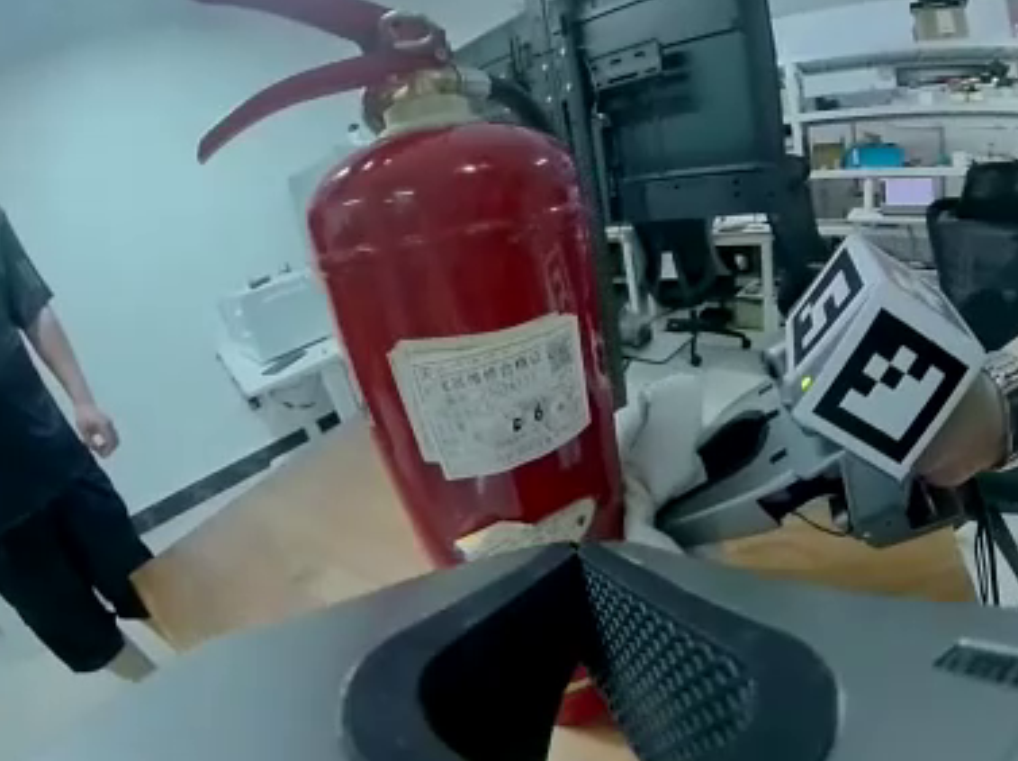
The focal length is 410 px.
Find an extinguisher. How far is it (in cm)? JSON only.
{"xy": [465, 341], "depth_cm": 14.0}
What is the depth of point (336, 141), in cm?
205.9
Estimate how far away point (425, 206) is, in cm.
12.6
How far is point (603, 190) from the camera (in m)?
1.042
